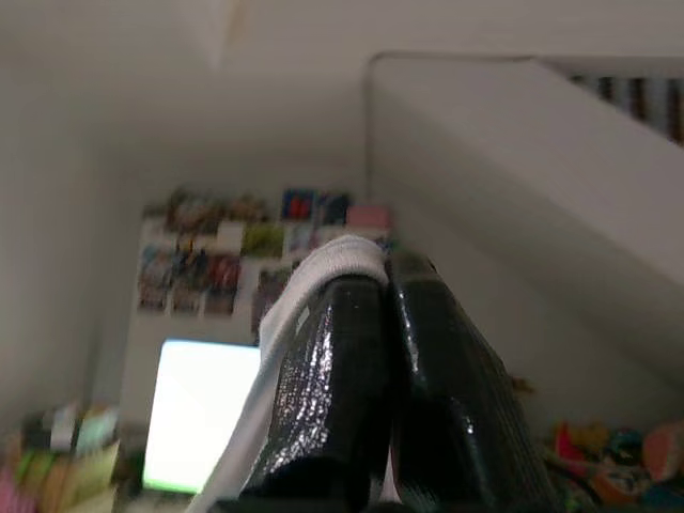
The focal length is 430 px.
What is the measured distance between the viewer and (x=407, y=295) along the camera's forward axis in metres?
0.071
